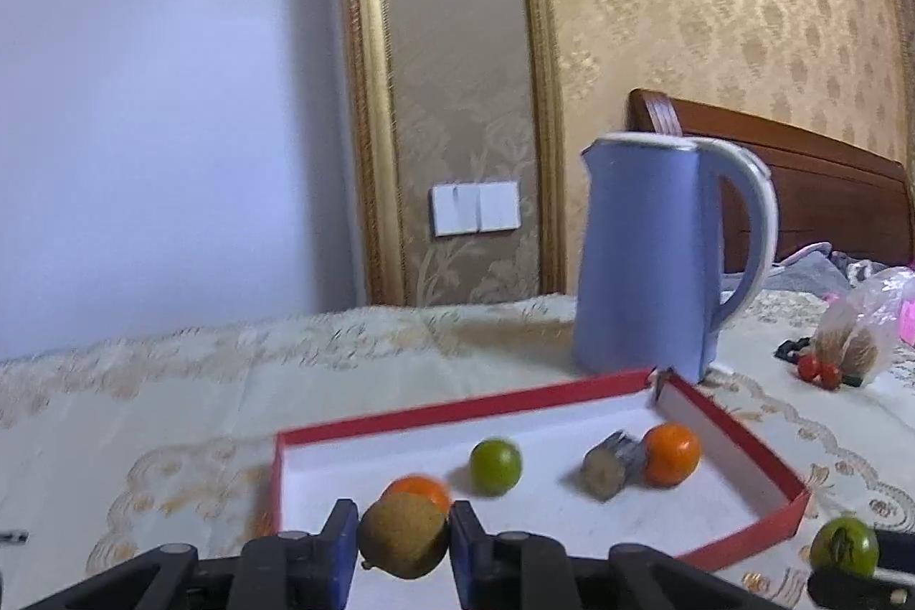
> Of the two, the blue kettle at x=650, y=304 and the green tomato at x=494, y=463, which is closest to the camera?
the green tomato
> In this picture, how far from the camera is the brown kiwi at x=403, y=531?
about 0.13 m
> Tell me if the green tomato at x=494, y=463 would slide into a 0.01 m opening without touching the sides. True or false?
false
